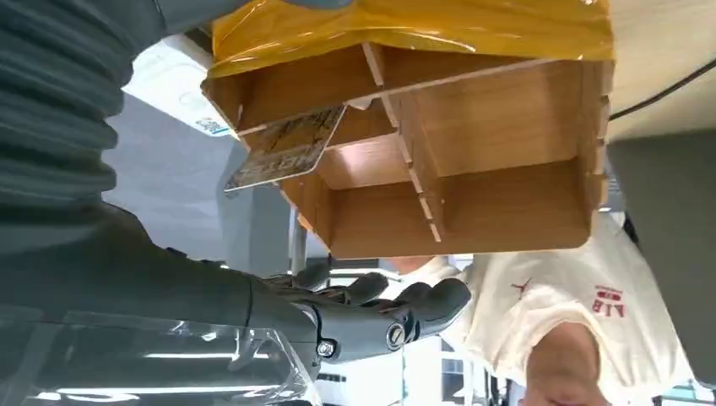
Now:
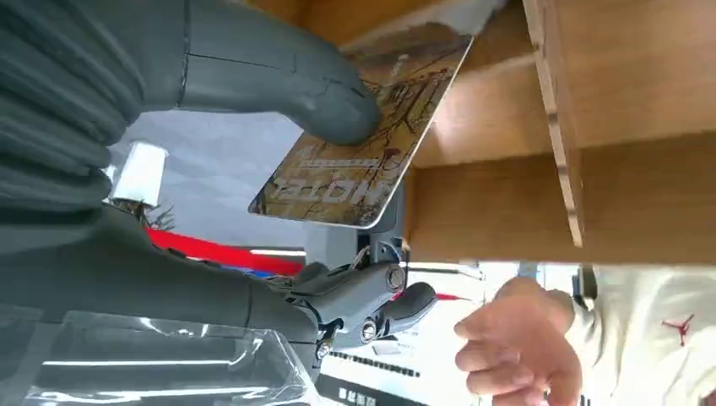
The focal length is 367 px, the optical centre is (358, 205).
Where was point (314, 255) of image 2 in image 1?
[236, 266]
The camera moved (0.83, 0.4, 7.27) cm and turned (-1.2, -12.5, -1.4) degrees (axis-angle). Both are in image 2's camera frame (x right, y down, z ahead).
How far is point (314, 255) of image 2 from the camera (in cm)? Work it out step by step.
In image 1: (236, 266)
Lens distortion: small
Corrected for the turn = (236, 266) rotated by (1.2, 12.5, 1.4) degrees = (319, 254)
Disparity in x = 319 − 314 = 5 px, too small to triangulate
Depth by eye ≈ 120.7 cm
